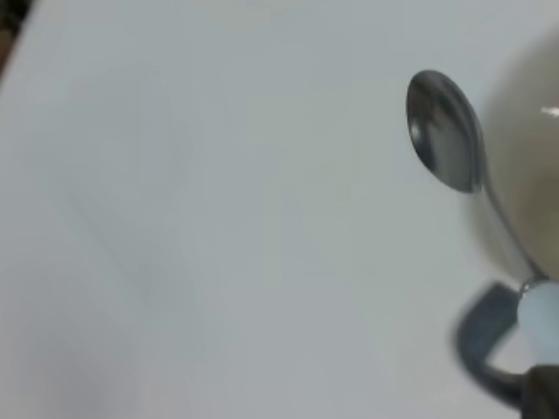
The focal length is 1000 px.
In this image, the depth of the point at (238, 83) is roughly 0.527 m.
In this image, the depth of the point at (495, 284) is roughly 0.279 m.
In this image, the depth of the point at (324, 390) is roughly 0.421 m.
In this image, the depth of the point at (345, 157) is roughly 0.447 m.
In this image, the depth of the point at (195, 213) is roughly 0.526 m.
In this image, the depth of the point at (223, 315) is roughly 0.485 m.
